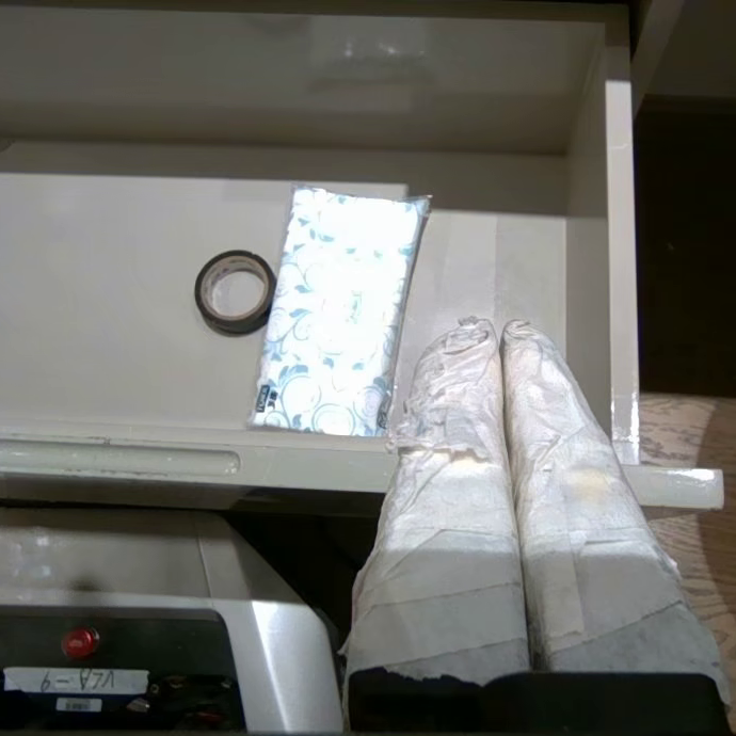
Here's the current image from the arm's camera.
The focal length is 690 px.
### Set the gripper width for the tape roll: how wide is it (cm)? Return JSON.
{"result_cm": 6.3}

### What distance is the tape roll from the camera at (cm)? Return JSON.
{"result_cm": 55.2}

